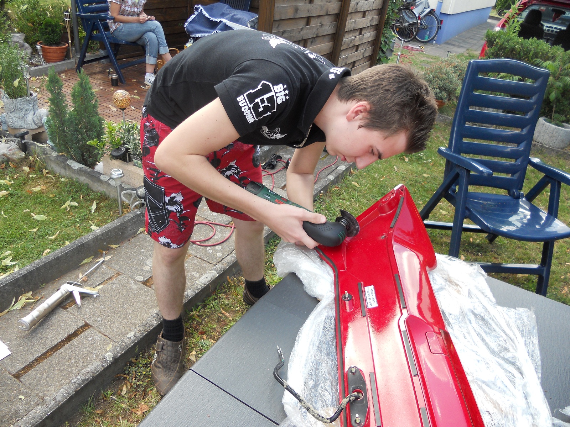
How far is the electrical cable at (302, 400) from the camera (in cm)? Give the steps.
Endpoints: (277, 348), (362, 397)
Actual size ≈ 19.5 cm
Size in pixels = √((362 - 277)² + (397 - 348)²) = 98 px
Focal length ≈ 440 px
Depth = focal length · actual size / size in pixels = 440 · 19.5 / 98 = 87.6 cm
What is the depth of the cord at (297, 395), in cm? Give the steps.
Endpoints: (277, 349), (362, 397)
Actual size ≈ 19.5 cm
Size in pixels = √((362 - 277)² + (397 - 349)²) = 98 px
Depth = focal length · actual size / size in pixels = 440 · 19.5 / 98 = 87.6 cm
